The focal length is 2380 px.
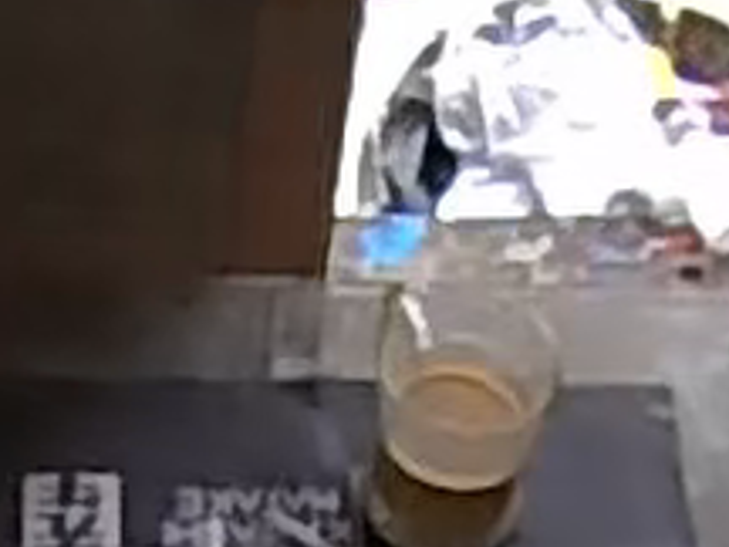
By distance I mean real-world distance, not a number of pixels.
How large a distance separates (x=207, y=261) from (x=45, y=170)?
0.081 metres

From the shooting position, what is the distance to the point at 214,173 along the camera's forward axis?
3.229 ft

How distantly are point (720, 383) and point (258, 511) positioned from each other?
0.206 metres

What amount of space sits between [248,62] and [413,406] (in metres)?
0.167

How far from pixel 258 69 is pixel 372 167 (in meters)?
0.510

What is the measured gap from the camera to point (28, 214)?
3.145 ft

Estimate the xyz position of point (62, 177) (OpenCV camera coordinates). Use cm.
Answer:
(-12.2, -3.9, 95.9)

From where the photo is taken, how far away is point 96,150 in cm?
95.9

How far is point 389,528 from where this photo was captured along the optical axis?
934 millimetres

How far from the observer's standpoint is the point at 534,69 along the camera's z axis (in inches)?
59.14

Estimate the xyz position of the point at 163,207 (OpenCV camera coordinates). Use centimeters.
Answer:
(-8.2, -2.7, 96.9)

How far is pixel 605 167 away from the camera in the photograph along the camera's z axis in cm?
145.7

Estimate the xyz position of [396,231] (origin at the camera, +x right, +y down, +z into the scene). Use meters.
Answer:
(0.017, -0.022, 1.253)

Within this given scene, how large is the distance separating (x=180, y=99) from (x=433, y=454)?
0.604 feet

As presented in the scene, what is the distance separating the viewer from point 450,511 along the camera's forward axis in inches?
36.56

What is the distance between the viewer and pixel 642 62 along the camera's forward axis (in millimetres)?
1499

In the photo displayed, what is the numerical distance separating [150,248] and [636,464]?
21.6 cm

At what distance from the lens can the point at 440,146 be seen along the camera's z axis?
1.496 meters
